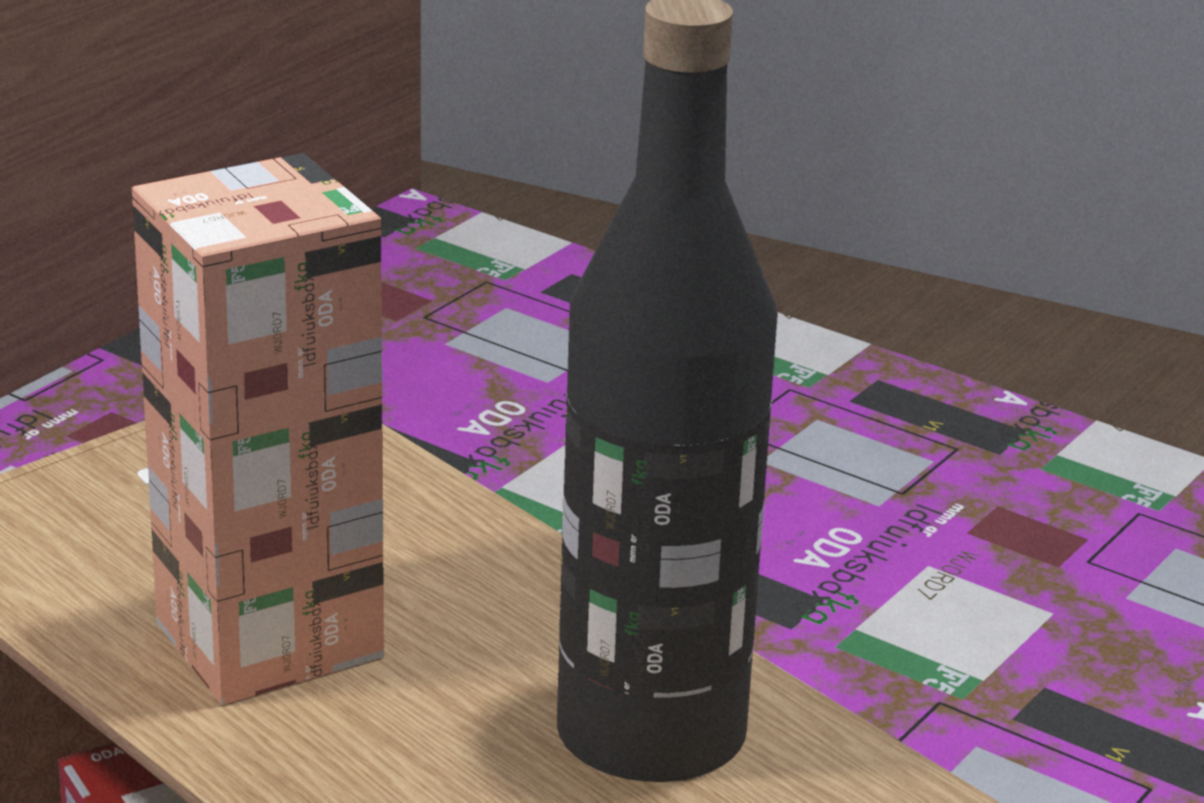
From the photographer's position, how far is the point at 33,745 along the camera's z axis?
128.4 centimetres

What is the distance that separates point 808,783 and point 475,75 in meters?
3.30

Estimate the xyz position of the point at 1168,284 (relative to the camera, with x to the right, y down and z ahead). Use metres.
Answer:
(0.827, -0.171, 3.904)

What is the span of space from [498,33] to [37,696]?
3.02 meters

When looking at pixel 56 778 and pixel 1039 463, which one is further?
pixel 1039 463

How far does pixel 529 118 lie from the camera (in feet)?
13.94

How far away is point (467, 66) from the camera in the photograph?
4.25 m

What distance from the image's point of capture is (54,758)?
1.30 metres

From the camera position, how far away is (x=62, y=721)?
1.29 metres

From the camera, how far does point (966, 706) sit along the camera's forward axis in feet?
5.18

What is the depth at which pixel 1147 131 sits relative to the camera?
150.19 inches

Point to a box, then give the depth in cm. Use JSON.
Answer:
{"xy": [263, 421], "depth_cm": 101.4}

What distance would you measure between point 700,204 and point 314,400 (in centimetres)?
18.1

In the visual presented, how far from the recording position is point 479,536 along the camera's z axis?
3.881 ft

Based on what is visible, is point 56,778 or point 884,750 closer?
point 884,750

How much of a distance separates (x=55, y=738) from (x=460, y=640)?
0.28m

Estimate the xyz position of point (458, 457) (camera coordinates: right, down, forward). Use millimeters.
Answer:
(-97, 38, 1814)

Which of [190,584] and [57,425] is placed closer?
[190,584]
